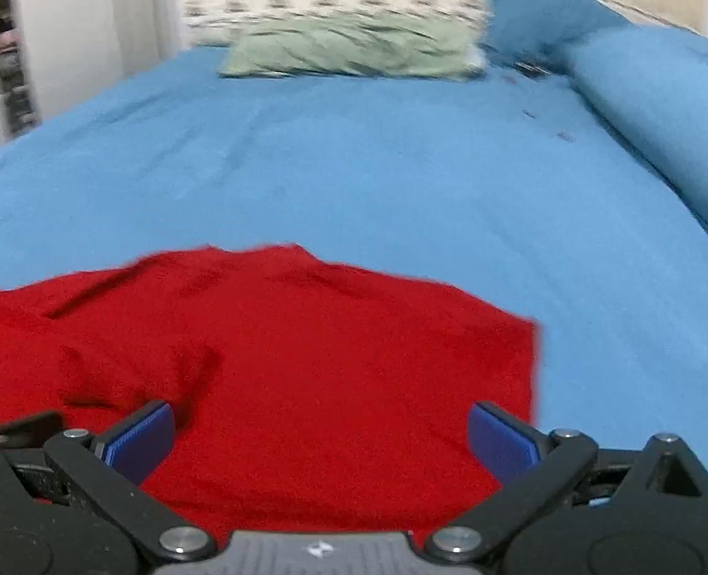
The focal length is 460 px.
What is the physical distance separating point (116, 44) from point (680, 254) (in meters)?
1.662

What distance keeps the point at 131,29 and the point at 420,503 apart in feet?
5.725

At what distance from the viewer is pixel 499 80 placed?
1081mm

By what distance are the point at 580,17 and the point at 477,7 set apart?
0.313m

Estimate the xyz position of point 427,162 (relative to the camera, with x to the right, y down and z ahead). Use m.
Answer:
(0.107, -0.180, 0.645)

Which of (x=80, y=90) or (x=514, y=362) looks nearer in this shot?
(x=514, y=362)

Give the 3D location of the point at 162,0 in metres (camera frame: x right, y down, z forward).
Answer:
(-0.707, -1.115, 1.409)

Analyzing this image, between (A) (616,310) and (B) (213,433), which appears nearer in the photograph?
(B) (213,433)

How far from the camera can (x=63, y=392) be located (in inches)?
10.78

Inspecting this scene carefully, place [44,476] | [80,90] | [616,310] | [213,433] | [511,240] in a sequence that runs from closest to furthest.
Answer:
[44,476]
[213,433]
[616,310]
[511,240]
[80,90]

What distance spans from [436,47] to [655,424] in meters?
1.034

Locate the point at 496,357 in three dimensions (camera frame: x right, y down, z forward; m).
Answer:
(0.102, 0.049, 0.316)

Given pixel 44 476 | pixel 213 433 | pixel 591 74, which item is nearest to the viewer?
pixel 44 476

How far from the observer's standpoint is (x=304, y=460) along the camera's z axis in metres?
0.246

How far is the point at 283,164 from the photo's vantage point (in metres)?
0.637

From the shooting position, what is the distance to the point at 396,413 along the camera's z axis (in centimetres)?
27.6

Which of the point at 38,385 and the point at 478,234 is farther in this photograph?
the point at 478,234

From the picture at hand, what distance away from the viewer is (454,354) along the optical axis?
12.52 inches

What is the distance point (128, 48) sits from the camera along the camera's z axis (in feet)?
4.427

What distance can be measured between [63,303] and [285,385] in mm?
226

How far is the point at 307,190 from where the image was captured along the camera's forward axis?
563mm

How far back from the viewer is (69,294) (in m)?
0.361

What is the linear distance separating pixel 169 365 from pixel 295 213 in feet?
0.844
